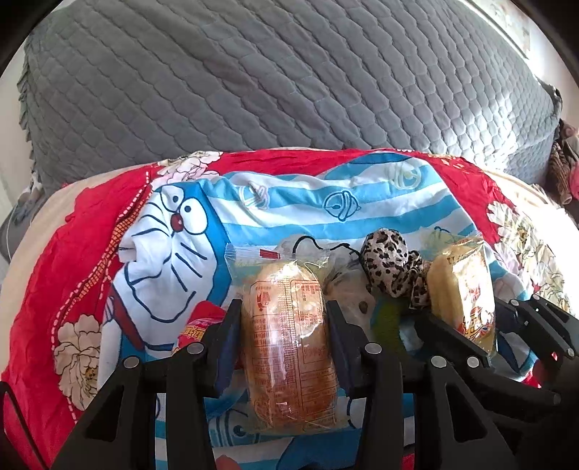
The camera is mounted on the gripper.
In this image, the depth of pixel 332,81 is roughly 0.322 metres.
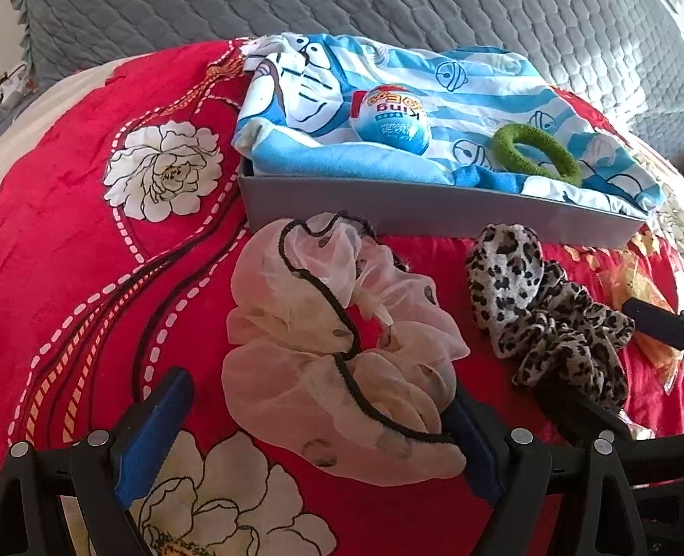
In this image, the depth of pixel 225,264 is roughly 0.151 metres.
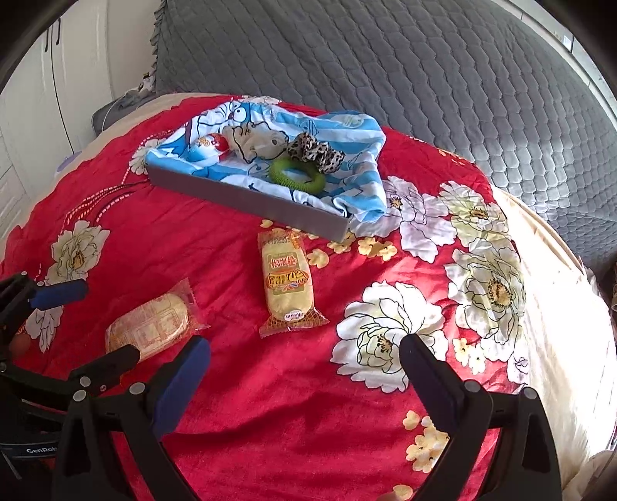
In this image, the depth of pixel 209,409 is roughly 0.142 metres.
